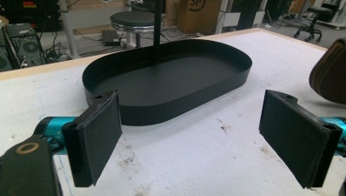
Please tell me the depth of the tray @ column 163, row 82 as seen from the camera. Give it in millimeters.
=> Roughly 311 millimeters.
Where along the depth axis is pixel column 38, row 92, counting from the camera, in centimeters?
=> Roughly 26.3 centimeters.
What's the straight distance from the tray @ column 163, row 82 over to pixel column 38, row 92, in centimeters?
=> Roughly 18.0 centimeters.
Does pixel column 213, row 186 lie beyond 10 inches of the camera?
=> No.
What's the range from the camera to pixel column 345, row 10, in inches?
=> Roughly 143.5 inches.
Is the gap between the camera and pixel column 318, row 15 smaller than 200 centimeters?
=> No.
